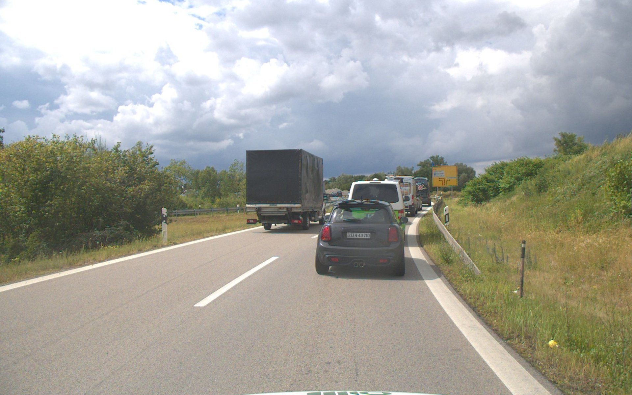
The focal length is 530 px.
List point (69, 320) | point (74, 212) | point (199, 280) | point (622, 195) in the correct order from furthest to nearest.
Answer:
point (74, 212) → point (622, 195) → point (199, 280) → point (69, 320)

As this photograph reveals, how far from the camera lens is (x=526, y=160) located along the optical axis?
55.5 meters

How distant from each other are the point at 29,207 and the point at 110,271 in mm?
10970

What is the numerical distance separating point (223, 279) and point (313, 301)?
2571mm

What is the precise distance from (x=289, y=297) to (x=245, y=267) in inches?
136

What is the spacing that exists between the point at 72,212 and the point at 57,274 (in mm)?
13156

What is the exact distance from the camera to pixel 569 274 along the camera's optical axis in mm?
10765

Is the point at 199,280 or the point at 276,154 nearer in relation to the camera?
the point at 199,280

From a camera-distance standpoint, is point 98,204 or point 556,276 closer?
point 556,276

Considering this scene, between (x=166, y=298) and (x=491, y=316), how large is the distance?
4652mm

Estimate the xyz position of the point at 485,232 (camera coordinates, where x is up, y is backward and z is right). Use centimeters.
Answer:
(-132, -1944, 600)

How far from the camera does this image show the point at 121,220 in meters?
23.7

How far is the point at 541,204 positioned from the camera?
2668 cm

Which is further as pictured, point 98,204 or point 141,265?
point 98,204

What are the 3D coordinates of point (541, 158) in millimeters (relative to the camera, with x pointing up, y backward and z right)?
(3643, -56264, 23375)

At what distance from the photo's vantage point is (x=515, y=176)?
54965 mm

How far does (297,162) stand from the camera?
69.0 ft

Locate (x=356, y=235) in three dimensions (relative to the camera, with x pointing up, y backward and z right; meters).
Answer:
(-0.74, -9.95, 0.66)

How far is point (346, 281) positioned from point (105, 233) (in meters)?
14.5

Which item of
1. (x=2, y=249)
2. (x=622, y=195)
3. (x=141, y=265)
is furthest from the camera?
(x=2, y=249)

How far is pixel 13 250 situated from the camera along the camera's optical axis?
17921mm

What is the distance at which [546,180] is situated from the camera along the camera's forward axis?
99.8 ft

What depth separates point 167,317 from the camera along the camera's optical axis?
6.61 m
